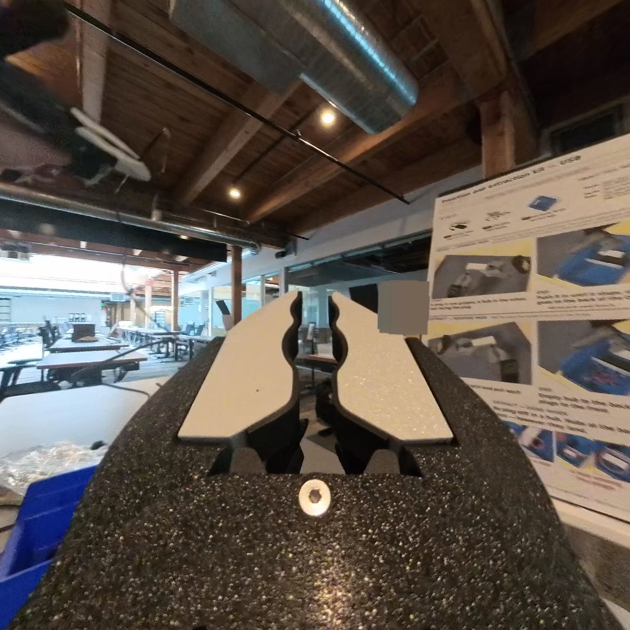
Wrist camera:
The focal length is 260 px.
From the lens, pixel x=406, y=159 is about 13 ft away.
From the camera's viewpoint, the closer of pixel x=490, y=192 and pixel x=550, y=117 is pixel x=490, y=192.
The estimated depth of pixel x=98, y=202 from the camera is 13 ft.
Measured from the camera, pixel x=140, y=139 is 11 ft away.
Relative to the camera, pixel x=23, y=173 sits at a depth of 1 ft.
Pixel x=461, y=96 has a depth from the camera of 8 ft.
